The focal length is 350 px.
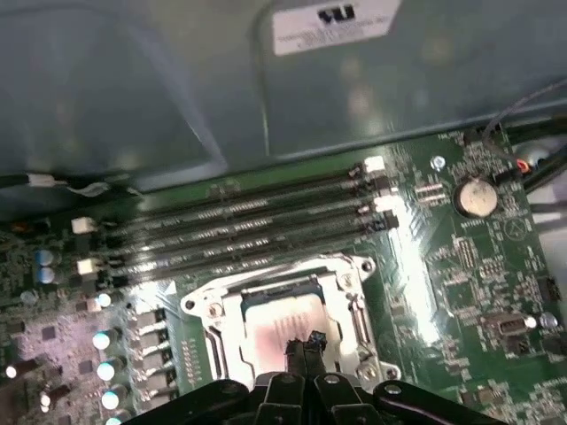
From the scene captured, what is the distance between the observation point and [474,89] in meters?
0.148

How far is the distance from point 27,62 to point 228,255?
12.4 cm

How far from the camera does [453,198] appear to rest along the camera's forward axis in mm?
193

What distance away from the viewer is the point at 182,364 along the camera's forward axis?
0.594 feet

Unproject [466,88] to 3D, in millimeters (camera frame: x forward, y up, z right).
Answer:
(145, 53, 77)

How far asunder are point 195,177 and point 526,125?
0.201m

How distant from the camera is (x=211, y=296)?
0.183m

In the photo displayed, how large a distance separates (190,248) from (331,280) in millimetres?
76

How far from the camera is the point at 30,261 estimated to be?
0.187m

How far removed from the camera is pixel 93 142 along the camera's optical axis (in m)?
0.128

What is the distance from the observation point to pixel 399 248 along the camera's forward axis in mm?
189

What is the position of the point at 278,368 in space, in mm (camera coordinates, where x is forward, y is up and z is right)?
(174, -76, -2)

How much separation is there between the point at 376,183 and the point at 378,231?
1.04 inches

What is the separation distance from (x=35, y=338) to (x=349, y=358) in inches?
6.42

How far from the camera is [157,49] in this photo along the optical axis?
0.269 feet

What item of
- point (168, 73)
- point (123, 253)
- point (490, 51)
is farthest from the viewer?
point (123, 253)

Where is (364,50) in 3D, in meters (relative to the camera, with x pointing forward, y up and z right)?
(0.099, 0.047, 0.023)

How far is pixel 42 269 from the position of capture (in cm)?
17.8

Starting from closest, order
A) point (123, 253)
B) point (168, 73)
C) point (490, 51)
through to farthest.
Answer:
point (168, 73) → point (490, 51) → point (123, 253)

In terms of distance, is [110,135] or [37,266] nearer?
[110,135]

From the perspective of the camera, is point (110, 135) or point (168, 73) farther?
point (110, 135)

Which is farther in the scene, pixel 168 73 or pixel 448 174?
pixel 448 174

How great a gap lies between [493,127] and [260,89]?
14.5 cm
